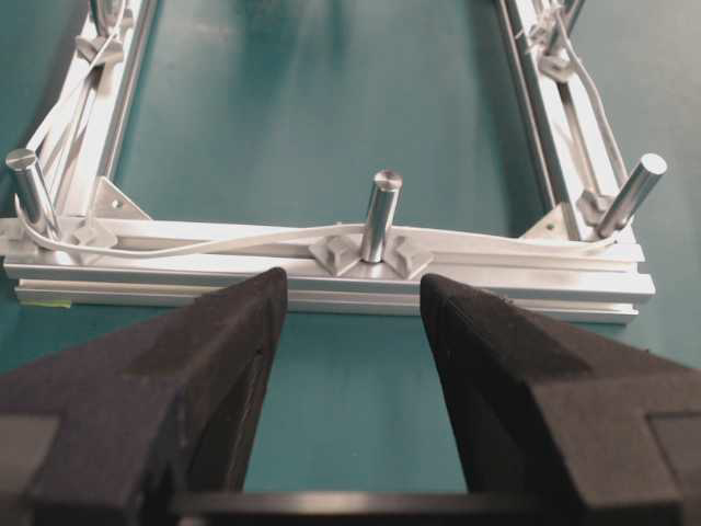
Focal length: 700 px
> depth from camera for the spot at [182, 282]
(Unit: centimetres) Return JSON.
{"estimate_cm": 32.9}
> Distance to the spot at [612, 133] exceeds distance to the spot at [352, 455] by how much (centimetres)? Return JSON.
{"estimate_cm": 14.5}
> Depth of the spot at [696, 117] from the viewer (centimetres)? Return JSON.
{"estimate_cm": 47.3}
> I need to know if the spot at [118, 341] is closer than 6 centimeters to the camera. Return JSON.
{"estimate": false}
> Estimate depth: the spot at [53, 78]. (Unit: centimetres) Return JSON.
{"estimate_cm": 42.7}
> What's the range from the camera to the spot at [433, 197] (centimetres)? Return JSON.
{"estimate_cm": 40.2}
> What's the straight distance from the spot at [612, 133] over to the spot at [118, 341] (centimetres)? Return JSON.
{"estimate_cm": 42.5}
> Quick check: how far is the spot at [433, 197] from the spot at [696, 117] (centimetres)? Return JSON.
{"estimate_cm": 21.2}
